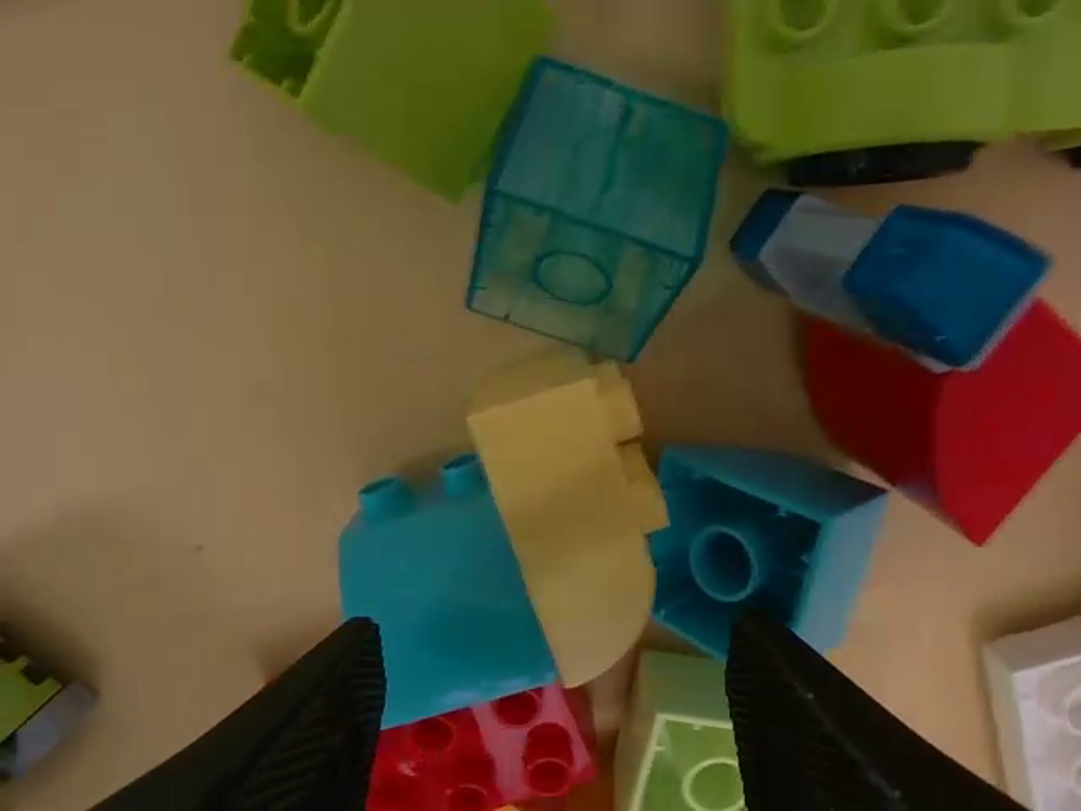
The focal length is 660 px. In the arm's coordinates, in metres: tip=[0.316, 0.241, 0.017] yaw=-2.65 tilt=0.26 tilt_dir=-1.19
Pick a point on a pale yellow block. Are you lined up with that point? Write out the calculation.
Pale yellow block: pixel (570, 516)
Going straight down, the gripper lands at: (556, 617)
Offset right in the picture: about 0.003 m
Offset up in the picture: about 0.016 m
Picture right, in the arm's axes = (cos(yaw), sin(yaw)) = (cos(-2.65), sin(-2.65)) = (-0.882, -0.472)
Picture up, in the arm's axes = (-sin(yaw), cos(yaw)) = (0.472, -0.882)
Move = offset right * picture right + offset up * picture up = 0.003 * (-0.882, -0.472) + 0.016 * (0.472, -0.882) = (0.005, -0.016) m
Target = tip + move = (0.316, 0.241) + (0.005, -0.016) = (0.321, 0.225) m
Distance to move = sqrt(0.005^2 + (-0.016)^2) = 0.017 m
Lined up (within 0.02 m)? 0.017 < 0.02, so yes
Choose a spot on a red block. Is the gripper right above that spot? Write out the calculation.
Red block: pixel (475, 751)
Going straight down, the gripper lands at: (556, 617)
Offset right in the picture: about -0.014 m
Offset up in the picture: about -0.033 m
Picture right, in the arm's axes = (cos(yaw), sin(yaw)) = (cos(-2.65), sin(-2.65)) = (-0.882, -0.472)
Picture up, in the arm's axes = (-sin(yaw), cos(yaw)) = (0.472, -0.882)
Move = offset right * picture right + offset up * picture up = -0.014 * (-0.882, -0.472) + (-0.033) * (0.472, -0.882) = (-0.003, 0.036) m
Target = tip + move = (0.316, 0.241) + (-0.003, 0.036) = (0.313, 0.277) m
Distance to move = sqrt((-0.003)^2 + 0.036^2) = 0.036 m
Lined up (within 0.02 m)? 0.036 >= 0.02, so no
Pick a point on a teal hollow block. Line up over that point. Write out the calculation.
Teal hollow block: pixel (760, 541)
Going straight down, the gripper lands at: (556, 617)
Offset right in the picture: about 0.036 m
Offset up in the picture: about 0.007 m
Picture right, in the arm's axes = (cos(yaw), sin(yaw)) = (cos(-2.65), sin(-2.65)) = (-0.882, -0.472)
Picture up, in the arm's axes = (-sin(yaw), cos(yaw)) = (0.472, -0.882)
Move = offset right * picture right + offset up * picture up = 0.036 * (-0.882, -0.472) + 0.007 * (0.472, -0.882) = (-0.028, -0.023) m
Target = tip + move = (0.316, 0.241) + (-0.028, -0.023) = (0.288, 0.218) m
Distance to move = sqrt((-0.028)^2 + (-0.023)^2) = 0.036 m
Lined up before the move (within 0.02 m)? 0.036 >= 0.02, so no
